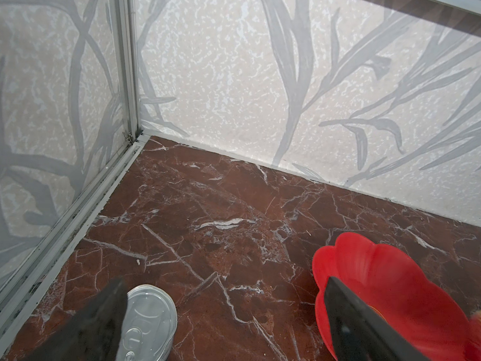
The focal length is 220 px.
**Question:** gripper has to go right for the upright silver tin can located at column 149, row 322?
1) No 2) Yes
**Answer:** 1

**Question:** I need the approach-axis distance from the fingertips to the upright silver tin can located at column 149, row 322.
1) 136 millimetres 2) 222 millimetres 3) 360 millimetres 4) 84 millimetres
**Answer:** 4

